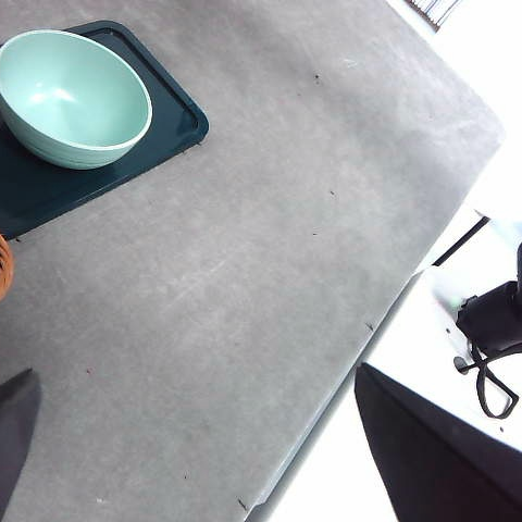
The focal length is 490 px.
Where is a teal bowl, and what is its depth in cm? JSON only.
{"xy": [74, 102], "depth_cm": 43.8}
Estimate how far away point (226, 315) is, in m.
0.414
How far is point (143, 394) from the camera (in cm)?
35.0
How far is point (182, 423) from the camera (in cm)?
35.3
